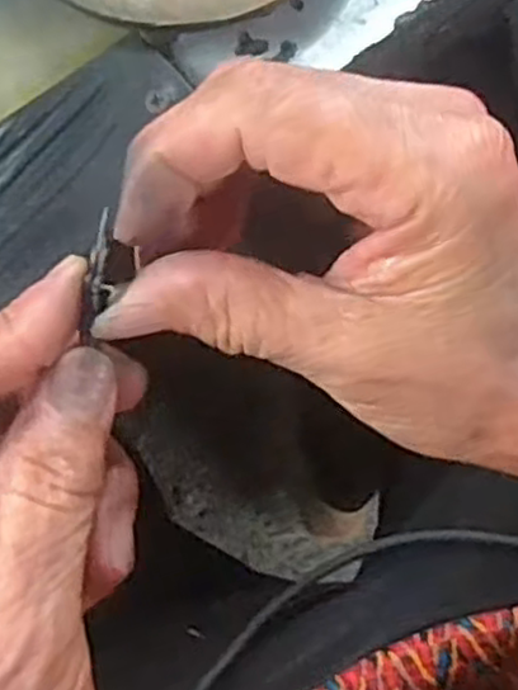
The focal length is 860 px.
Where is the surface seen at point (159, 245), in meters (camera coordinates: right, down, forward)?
(-0.022, -0.022, 0.185)

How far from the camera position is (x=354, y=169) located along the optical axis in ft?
0.498

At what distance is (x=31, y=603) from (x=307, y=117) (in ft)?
0.330

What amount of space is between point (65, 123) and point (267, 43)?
6.8cm

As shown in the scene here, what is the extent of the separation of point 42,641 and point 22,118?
145 millimetres

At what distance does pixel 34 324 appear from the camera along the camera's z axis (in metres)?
0.168

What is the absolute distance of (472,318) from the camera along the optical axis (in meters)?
0.167

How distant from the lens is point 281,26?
259 millimetres

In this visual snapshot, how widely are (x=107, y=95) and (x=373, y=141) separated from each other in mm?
117

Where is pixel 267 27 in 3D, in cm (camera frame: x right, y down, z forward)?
(0.3, -10.0, 26.0)

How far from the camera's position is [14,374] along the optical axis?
0.550 feet

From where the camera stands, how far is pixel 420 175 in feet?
0.495

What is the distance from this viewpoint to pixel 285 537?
0.858m

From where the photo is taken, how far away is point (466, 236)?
157 mm

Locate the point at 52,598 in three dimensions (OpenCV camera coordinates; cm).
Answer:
(-3.8, 4.5, 16.4)

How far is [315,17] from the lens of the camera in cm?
26.0
